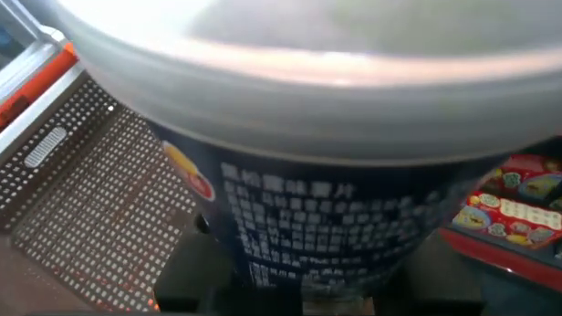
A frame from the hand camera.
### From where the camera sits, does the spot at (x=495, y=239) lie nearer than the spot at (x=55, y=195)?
no

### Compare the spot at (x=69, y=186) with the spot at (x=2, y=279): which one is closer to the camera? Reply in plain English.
The nearer to the camera, of the spot at (x=69, y=186) and the spot at (x=2, y=279), is the spot at (x=2, y=279).

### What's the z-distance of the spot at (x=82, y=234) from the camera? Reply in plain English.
From where the picture was taken, the spot at (x=82, y=234) is about 412 mm away.

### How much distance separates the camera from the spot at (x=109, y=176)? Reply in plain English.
The distance between the lens and the spot at (x=109, y=176) is 442 mm.

